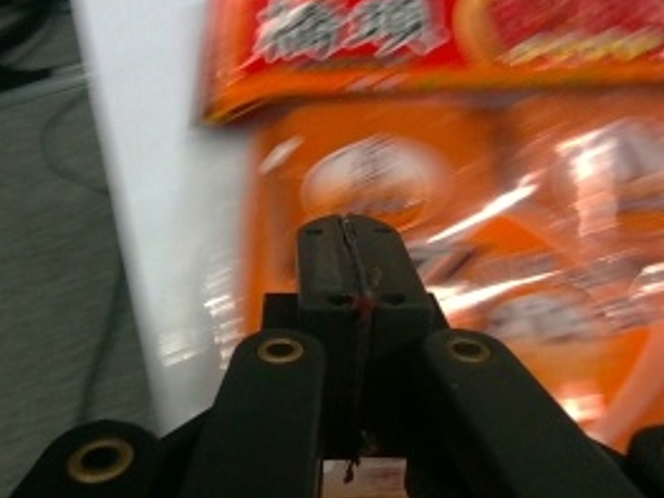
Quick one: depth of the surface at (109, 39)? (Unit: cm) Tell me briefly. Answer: 22 cm, roughly.
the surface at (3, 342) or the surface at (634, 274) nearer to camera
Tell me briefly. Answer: the surface at (634, 274)
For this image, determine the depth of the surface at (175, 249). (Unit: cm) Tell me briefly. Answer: 16 cm from the camera.
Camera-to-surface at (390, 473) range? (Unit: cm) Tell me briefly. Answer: Looks like 11 cm.
